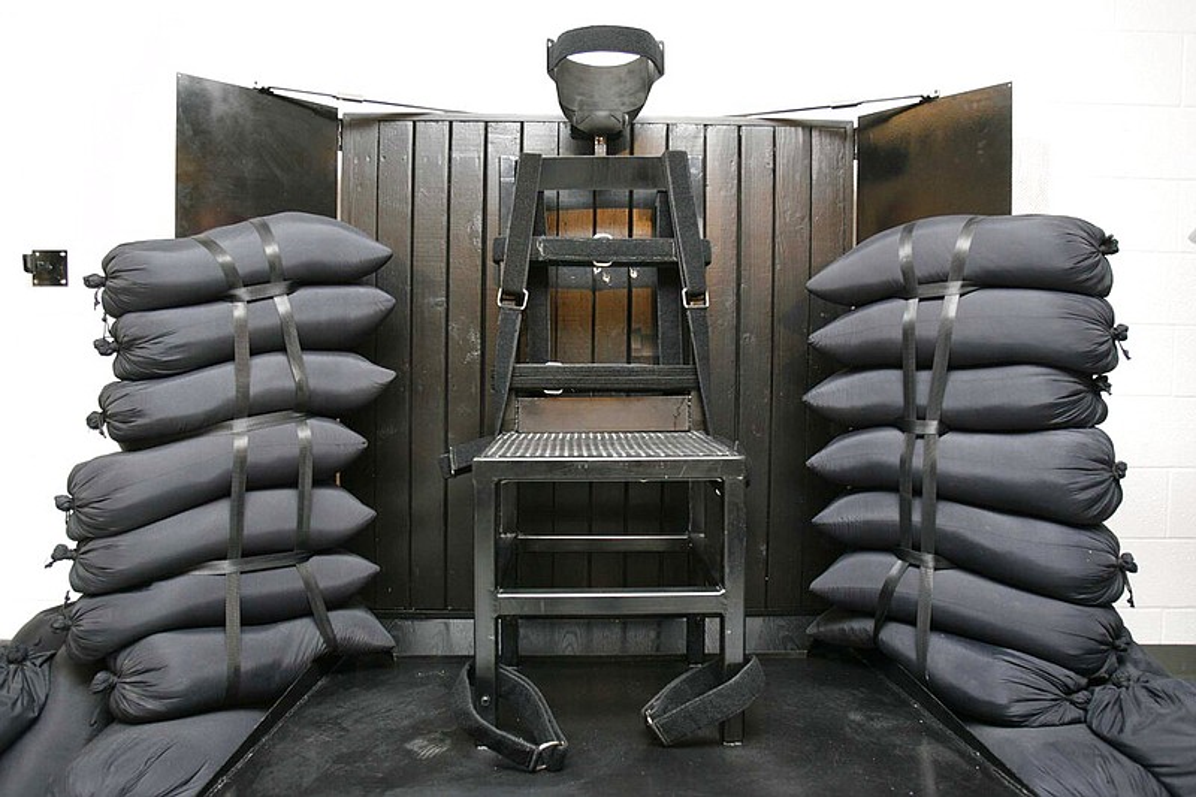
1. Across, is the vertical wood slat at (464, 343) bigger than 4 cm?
Yep.
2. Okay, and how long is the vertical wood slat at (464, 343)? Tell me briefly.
close to 119 cm
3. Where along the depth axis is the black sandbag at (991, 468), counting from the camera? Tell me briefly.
Around 160 cm.
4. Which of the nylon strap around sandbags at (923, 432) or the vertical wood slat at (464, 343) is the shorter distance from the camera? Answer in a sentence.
The nylon strap around sandbags is nearer.
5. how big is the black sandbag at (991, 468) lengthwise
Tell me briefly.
59 cm end to end.
